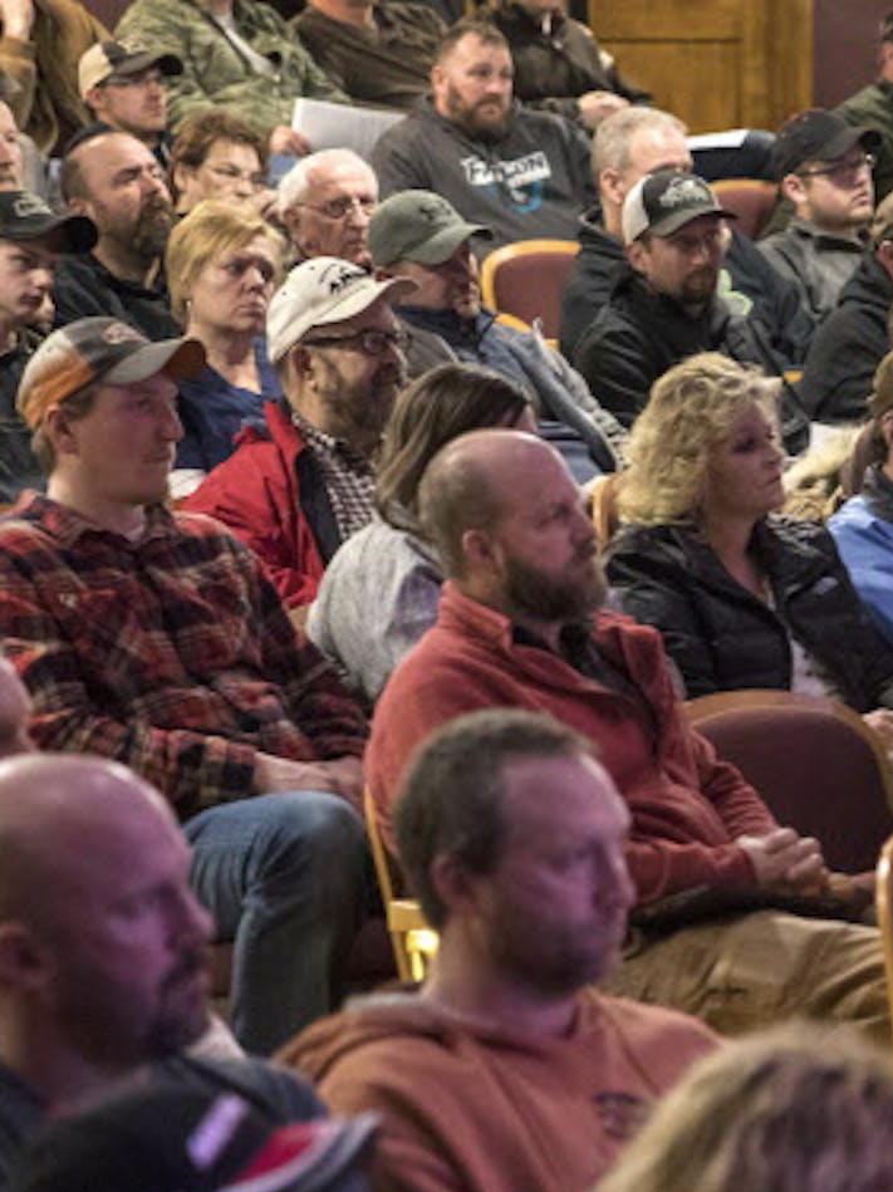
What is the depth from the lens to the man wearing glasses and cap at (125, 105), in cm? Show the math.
Edge pixels: (174, 55), (157, 159)
Real span parallel to the image plane ≈ 22.3 cm
Span in pixels = √((174 - 157)² + (159 - 55)²) = 105 px
Focal length ≈ 5390 px
Depth = focal length · real span / span in pixels = 5390 · 22.3 / 105 = 1144.7 cm
